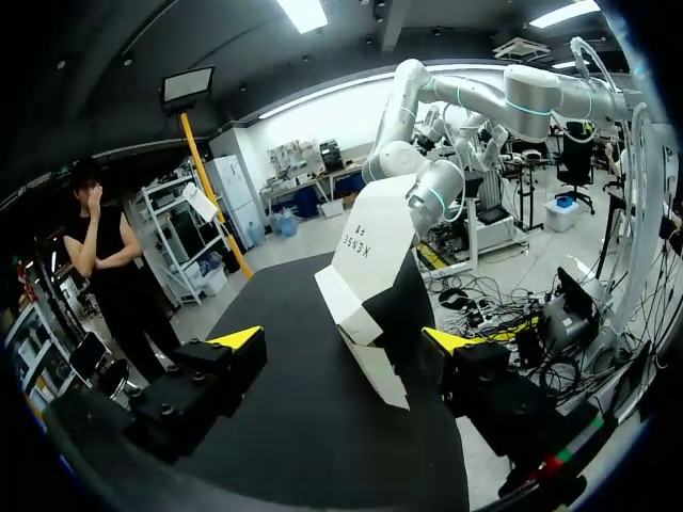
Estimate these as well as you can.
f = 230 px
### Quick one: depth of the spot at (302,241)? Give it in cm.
360 cm

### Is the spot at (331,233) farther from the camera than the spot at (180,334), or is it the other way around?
The spot at (331,233)

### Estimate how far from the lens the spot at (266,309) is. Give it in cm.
67 cm

